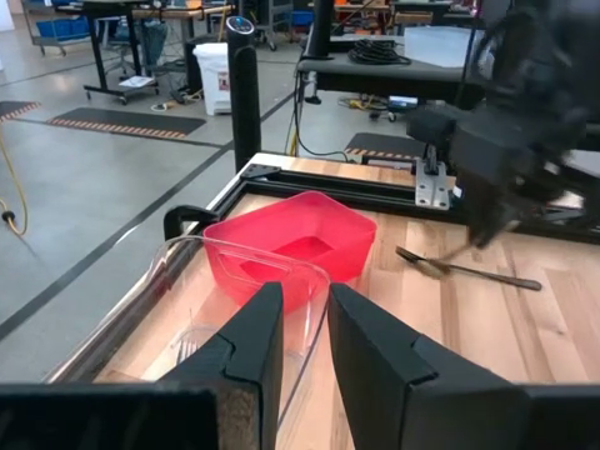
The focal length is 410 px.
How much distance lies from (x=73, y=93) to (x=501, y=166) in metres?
4.874

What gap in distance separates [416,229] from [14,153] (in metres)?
3.279

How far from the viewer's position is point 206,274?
50.8 cm

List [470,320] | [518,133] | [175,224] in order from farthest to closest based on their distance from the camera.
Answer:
[175,224] → [470,320] → [518,133]

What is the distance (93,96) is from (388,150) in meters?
3.189

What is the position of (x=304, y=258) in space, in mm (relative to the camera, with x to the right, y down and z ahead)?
(5, 44, 539)

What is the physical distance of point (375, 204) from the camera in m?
0.657

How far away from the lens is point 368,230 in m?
0.504

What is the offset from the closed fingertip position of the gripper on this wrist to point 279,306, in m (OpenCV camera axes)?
(-0.006, -0.002, -0.021)

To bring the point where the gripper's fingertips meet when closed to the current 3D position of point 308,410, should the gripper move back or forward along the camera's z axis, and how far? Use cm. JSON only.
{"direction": "forward", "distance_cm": 24.4}

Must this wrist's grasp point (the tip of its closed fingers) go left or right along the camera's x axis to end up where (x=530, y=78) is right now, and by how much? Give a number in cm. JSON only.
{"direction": "right", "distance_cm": 15.5}

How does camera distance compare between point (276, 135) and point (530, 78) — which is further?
point (276, 135)

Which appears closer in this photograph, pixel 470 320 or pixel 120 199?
pixel 470 320

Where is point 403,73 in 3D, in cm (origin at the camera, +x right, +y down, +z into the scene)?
(22.4, -33.3, 90.8)

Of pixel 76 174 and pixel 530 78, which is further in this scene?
pixel 76 174

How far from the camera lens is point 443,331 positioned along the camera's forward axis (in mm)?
443

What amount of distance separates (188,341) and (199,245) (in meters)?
0.167

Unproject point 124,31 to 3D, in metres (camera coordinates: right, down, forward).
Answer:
(-1.840, -2.023, 4.101)

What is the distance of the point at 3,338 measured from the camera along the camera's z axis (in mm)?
1431

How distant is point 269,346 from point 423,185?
65.9 centimetres

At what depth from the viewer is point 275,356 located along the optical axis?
0.070m

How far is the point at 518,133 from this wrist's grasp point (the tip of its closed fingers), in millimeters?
230

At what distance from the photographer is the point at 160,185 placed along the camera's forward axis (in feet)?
8.203

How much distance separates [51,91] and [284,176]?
4591 millimetres

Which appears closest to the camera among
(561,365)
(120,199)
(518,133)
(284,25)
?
(518,133)

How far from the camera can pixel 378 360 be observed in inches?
2.76

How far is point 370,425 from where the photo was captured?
7.5cm
